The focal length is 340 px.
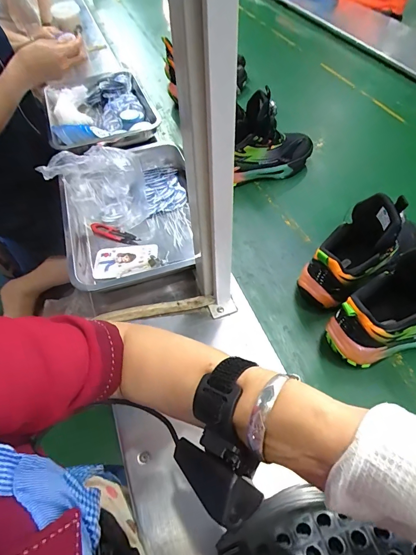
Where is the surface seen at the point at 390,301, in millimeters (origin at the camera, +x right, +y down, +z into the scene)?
(273, 37, 509)

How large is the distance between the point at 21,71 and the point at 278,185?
55.3 centimetres

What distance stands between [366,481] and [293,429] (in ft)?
0.143

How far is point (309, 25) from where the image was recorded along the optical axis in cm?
121.0

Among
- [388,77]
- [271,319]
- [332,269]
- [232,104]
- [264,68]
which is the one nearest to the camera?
[232,104]

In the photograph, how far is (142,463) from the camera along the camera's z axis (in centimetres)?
41.3

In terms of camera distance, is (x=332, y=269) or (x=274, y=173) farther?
(x=274, y=173)

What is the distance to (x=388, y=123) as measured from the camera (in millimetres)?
1014

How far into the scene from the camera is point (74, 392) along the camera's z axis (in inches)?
10.27

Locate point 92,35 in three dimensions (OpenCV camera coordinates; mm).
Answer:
(-409, -856, 1203)

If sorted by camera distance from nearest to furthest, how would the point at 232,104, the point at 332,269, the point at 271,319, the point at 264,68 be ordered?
the point at 232,104 → the point at 332,269 → the point at 271,319 → the point at 264,68

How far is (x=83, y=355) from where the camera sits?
0.871ft

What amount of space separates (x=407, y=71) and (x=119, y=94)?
91.3cm

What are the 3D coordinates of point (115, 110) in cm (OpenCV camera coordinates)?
(-23.8, -43.0, 87.7)

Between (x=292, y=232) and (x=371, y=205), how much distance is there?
7.76 inches

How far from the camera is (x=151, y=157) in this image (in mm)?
752

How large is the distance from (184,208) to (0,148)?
392 millimetres

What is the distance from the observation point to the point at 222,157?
346 mm

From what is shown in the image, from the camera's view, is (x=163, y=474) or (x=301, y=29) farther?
(x=301, y=29)

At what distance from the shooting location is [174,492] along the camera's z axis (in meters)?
0.401

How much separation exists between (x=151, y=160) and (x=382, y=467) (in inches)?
28.29

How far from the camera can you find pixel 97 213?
0.671m

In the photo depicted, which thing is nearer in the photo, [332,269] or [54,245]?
[332,269]
